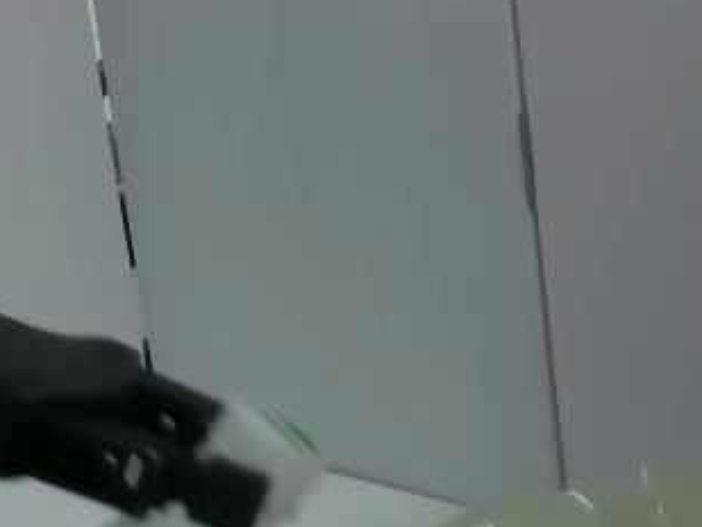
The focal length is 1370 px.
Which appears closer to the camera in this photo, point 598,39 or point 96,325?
point 598,39

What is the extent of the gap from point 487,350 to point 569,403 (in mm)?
56

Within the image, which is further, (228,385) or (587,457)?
(228,385)

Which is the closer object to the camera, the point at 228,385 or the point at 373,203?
the point at 373,203

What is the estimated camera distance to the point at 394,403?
77.9cm

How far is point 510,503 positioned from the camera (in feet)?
1.891

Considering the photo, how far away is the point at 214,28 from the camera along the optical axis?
83.7 cm

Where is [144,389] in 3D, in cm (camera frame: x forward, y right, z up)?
(40.3, -6.1, -3.7)

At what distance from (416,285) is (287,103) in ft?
0.451

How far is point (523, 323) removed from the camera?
68.8 centimetres

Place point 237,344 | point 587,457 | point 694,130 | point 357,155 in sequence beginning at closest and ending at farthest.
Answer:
1. point 694,130
2. point 587,457
3. point 357,155
4. point 237,344

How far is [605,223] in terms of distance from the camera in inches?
25.05

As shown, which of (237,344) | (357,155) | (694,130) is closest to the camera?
(694,130)

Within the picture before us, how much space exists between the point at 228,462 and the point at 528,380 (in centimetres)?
33.1

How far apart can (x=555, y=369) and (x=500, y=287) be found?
0.162ft

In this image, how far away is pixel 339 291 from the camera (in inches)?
31.29

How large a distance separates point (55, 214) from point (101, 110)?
3.16 inches

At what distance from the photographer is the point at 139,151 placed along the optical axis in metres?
0.935

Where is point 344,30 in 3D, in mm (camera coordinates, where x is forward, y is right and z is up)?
(748, -4, 125)

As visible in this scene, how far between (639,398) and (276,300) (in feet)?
0.895

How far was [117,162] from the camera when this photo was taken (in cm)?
95.9

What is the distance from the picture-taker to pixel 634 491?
1.945 feet

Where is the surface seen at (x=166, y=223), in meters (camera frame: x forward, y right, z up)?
(0.925, -0.124, 0.027)
